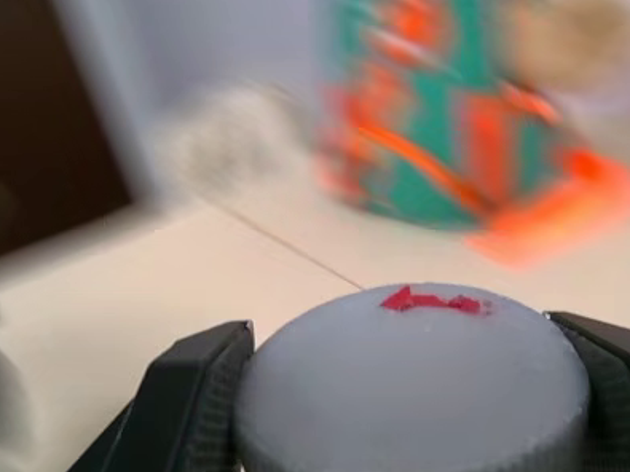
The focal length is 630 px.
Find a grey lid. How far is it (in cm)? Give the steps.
Position in the image: (410, 418)
Edge pixels: (236, 416), (586, 416)
Size in pixels = 586 - 236 = 350 px
Actual size ≈ 4.4 cm
Depth = focal length × actual size / size in pixels = 630 × 4.4 / 350 = 7.9 cm
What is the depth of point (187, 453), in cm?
6.5
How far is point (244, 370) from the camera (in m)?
0.092
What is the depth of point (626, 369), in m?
0.074
